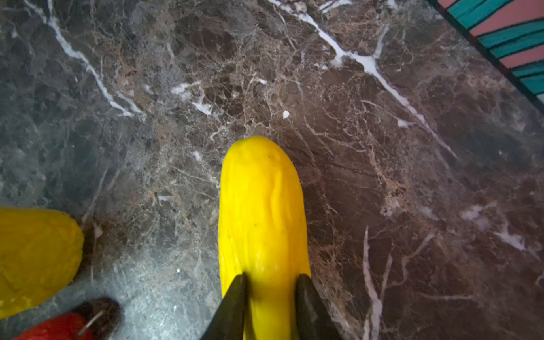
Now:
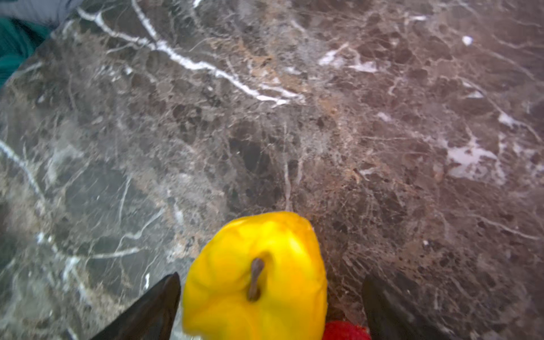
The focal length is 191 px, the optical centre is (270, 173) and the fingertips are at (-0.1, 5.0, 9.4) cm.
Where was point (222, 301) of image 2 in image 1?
out of view
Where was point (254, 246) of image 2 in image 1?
out of view
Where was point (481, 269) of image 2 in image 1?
[206, 303]
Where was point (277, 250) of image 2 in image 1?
out of view
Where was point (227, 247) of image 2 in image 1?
out of view
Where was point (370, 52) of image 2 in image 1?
[213, 96]
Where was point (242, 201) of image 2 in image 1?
[57, 190]
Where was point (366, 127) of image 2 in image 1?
[180, 160]
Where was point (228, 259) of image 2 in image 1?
out of view
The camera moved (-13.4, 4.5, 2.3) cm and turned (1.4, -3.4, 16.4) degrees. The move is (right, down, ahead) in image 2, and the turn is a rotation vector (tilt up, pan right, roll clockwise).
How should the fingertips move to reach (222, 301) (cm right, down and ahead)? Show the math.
Match in image 1: out of view, so can't triangulate
Depth by eye: about 7.4 cm
Right of the camera: about -1.9 cm
Down from the camera: about 4.7 cm
From the fingertips = (right, down, depth) - fingertips = (-1.9, 4.7, 7.4) - (-0.1, 5.0, 9.4) = (-1.8, -0.3, -2.0) cm
Between the fingers? maybe
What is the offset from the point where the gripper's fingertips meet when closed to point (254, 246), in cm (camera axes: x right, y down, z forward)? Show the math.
Match in image 1: out of view, so can't triangulate
Depth by eye: about 7.4 cm
Right of the camera: about -0.6 cm
Down from the camera: about 2.6 cm
From the fingertips = (right, down, depth) - fingertips = (-0.6, 2.6, 7.4) - (-0.1, 5.0, 9.4) = (-0.5, -2.4, -2.0) cm
Between the fingers? no
